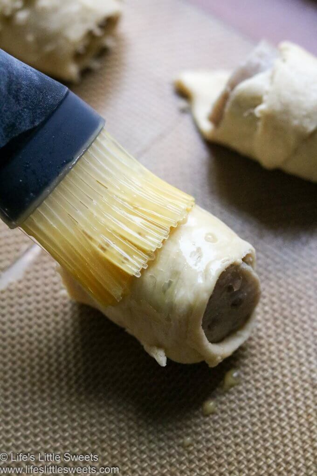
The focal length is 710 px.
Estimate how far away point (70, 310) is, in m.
0.24
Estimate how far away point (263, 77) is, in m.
0.25
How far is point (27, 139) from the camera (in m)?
0.19
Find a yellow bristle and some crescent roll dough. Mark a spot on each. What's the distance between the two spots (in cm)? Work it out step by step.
Yellow bristle: pixel (107, 219), depth: about 20.0 cm
Crescent roll dough: pixel (190, 294), depth: about 19.6 cm
Gap in the image plane: about 3.1 cm
Depth gap = 20.0 - 19.6 = 0.4 cm
Distance = sqrt(gap in the image plane^2 + depth gap^2) = sqrt(3.1^2 + 0.4^2) = 3.1 cm
